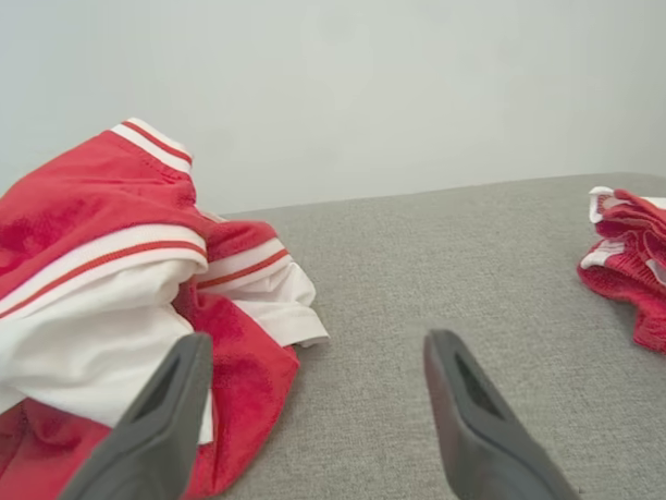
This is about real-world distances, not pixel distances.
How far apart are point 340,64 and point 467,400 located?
1.914 feet

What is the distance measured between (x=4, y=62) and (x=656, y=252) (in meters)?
0.657

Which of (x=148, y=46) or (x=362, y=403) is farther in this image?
(x=148, y=46)

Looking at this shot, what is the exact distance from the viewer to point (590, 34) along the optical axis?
0.624 meters

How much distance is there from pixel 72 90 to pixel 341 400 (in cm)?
54.1

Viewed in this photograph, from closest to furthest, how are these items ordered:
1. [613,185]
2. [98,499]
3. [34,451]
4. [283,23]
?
1. [98,499]
2. [34,451]
3. [613,185]
4. [283,23]

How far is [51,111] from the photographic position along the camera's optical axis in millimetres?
629

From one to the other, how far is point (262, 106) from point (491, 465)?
0.604 metres

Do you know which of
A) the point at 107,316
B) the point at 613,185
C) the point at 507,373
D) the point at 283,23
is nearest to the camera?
the point at 107,316

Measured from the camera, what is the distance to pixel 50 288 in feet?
0.620

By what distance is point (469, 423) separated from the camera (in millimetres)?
82

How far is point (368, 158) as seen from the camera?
2.180ft

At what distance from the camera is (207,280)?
0.244 metres

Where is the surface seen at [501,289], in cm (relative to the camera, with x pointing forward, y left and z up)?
(31.1, -9.9, -2.3)

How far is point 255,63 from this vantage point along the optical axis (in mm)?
621

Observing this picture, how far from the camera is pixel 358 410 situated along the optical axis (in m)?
0.234

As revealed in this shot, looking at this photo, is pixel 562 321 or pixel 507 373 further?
pixel 562 321

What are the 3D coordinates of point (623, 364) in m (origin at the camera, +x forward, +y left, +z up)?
(0.246, -0.139, -0.054)

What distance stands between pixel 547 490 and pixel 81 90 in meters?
0.668

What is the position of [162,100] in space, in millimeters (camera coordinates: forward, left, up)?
(630, 193, 167)

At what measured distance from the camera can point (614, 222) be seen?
0.287 m

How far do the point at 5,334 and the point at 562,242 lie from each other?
326 mm

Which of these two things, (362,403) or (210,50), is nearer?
(362,403)
